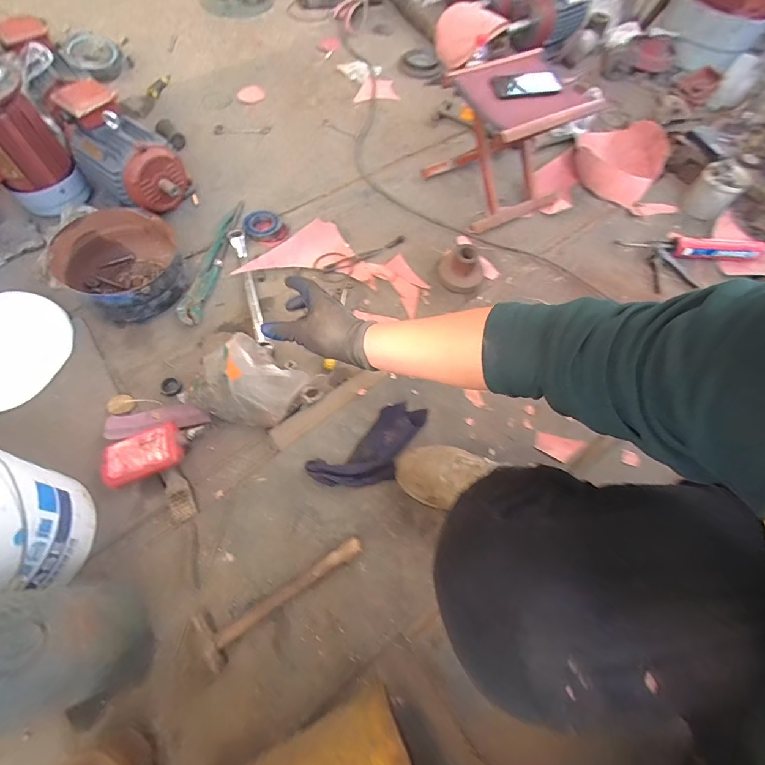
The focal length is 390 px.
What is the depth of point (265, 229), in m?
1.02
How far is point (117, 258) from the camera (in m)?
0.84
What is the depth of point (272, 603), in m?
0.66
